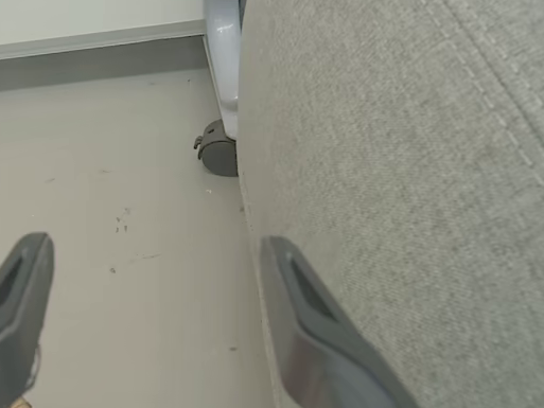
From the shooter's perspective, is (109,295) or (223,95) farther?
(223,95)

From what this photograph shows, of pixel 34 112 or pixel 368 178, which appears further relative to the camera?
pixel 34 112

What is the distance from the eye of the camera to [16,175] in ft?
1.823

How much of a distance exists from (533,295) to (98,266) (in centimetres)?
42.1

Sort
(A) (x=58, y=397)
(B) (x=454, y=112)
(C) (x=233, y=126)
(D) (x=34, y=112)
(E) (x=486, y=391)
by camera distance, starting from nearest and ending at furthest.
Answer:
(E) (x=486, y=391) → (B) (x=454, y=112) → (A) (x=58, y=397) → (C) (x=233, y=126) → (D) (x=34, y=112)

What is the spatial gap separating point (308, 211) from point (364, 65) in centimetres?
5.8

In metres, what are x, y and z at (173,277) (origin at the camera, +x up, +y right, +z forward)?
(-0.069, -0.091, 0.484)

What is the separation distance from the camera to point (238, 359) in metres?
0.439

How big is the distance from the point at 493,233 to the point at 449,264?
1.3 centimetres

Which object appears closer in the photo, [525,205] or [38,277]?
[38,277]

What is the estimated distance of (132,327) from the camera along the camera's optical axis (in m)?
0.447

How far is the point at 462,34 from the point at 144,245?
15.34 inches

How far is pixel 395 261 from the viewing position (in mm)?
163

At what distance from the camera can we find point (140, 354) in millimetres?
432

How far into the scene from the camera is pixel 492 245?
14.0 cm

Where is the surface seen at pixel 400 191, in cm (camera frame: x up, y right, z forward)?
(0.4, 3.6, 16.7)

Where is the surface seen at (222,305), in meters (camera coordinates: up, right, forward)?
(-0.091, -0.044, 0.470)

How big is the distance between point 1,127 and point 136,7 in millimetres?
227

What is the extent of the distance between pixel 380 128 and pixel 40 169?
1.591 feet

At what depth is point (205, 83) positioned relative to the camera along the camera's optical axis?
26.64 inches

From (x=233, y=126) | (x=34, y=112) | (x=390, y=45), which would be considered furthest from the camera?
(x=34, y=112)

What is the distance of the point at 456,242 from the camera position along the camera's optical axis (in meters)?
0.148

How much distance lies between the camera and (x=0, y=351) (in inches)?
2.93
